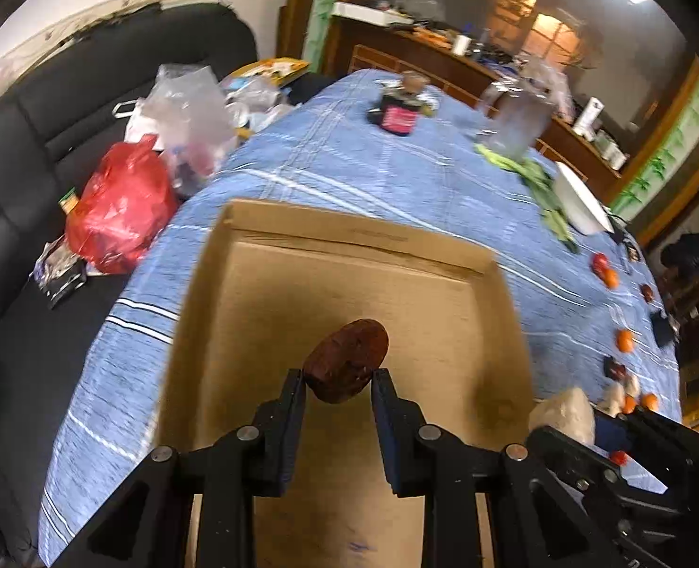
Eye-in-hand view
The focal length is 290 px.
relative depth pixel (455, 149) wrt pixel (418, 330) (centimeters) = 18.2
closer to camera (pixel (243, 418) vs pixel (170, 77)) = pixel (243, 418)
pixel (209, 434) depth value (centimeters) = 12.3
pixel (103, 377) distance from lens (centimeters) = 11.8
